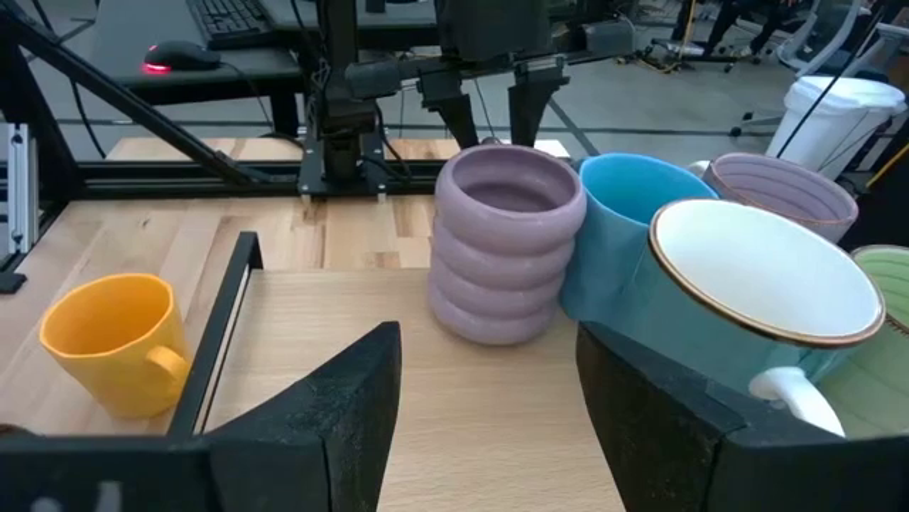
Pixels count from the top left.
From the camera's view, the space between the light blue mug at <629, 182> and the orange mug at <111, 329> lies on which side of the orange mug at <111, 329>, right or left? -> right
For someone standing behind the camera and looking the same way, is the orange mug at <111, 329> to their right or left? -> left
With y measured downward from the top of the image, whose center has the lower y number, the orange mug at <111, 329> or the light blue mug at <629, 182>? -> the light blue mug
